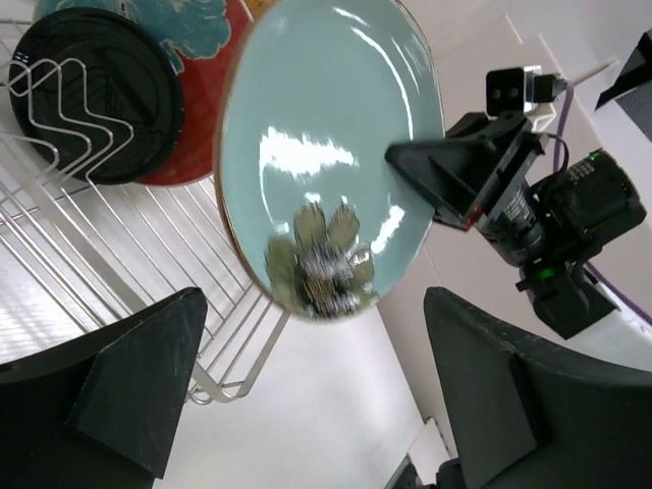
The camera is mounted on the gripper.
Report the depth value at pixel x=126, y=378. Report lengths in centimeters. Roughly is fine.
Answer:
Roughly 9 cm.
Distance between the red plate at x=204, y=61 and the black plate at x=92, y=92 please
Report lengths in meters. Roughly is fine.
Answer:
Roughly 0.10 m.
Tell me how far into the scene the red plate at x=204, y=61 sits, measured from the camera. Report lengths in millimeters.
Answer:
Roughly 369 mm.
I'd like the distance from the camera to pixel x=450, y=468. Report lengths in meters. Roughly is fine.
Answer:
Roughly 0.59 m.
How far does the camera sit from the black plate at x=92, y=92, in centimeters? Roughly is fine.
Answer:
Roughly 35 cm.
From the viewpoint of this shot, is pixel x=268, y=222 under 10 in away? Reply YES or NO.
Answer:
YES.
